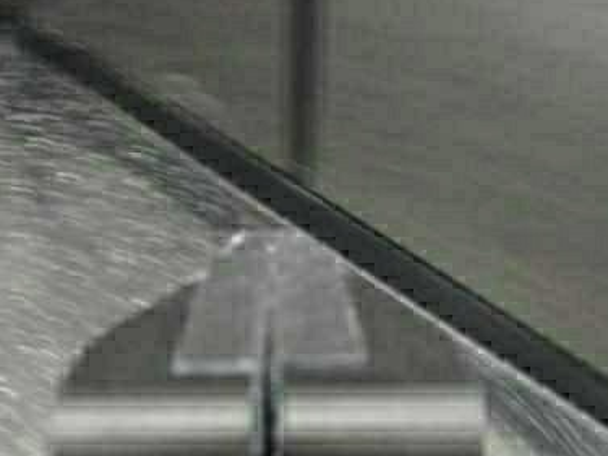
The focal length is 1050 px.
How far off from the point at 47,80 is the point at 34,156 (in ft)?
0.355

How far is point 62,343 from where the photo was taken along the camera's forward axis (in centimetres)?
103.4

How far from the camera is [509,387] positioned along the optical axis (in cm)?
98.0

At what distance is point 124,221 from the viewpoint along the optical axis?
3.666 feet

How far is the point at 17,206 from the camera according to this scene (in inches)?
44.51

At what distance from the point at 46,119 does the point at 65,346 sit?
0.992 feet

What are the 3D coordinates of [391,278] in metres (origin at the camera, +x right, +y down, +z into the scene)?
(0.082, 0.047, 0.981)

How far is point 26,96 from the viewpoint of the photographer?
1.221m

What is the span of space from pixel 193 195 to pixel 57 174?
0.156m

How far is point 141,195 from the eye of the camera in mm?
1136

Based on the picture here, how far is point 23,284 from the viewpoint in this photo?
42.33 inches

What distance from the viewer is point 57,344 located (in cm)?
103.4

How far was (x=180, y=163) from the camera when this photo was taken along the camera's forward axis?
3.775ft

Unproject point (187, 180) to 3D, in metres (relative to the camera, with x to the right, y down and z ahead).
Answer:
(-0.128, -0.052, 1.146)

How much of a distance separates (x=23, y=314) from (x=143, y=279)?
0.124 meters

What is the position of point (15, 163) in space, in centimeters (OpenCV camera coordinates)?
(-32.2, -7.3, 116.5)
